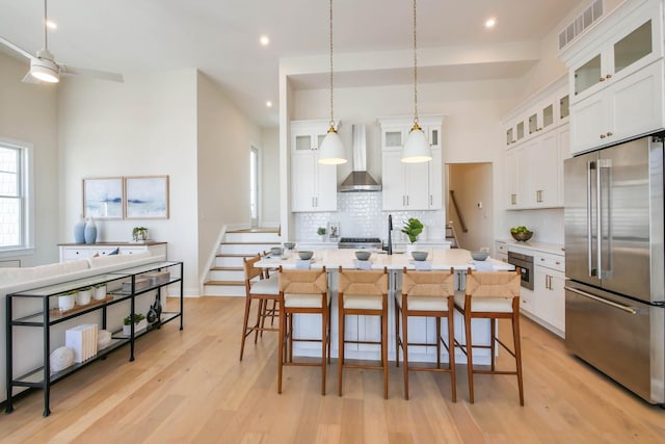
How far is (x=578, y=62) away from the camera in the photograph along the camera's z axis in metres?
2.73

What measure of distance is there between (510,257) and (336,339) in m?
2.88

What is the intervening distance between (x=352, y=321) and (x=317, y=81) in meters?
4.07

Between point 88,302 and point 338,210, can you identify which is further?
point 338,210

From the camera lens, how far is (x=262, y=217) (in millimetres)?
8398

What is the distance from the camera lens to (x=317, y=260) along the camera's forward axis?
2.65 m

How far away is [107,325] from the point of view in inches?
111

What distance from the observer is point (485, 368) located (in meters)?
2.57

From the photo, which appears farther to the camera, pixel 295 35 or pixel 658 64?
pixel 295 35

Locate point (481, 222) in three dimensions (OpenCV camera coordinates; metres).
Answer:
(2.79, 0.00, 5.46)

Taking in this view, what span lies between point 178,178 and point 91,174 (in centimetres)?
171

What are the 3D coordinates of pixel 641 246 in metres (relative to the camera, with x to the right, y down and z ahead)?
(2.15, 0.17, 2.03)

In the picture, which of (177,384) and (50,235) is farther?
(50,235)

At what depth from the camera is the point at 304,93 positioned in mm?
5328

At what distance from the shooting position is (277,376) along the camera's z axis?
2354 mm

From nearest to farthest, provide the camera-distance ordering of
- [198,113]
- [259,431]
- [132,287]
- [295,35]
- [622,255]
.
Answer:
[259,431] < [622,255] < [132,287] < [295,35] < [198,113]

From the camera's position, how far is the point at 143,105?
205 inches

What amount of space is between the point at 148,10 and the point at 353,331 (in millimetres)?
4516

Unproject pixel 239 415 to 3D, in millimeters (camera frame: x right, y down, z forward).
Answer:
(-627, 1303, 1967)

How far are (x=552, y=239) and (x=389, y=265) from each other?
10.2 feet

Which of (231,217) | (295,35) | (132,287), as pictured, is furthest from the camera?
(231,217)

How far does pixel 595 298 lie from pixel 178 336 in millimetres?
4088

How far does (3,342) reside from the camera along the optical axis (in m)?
1.96
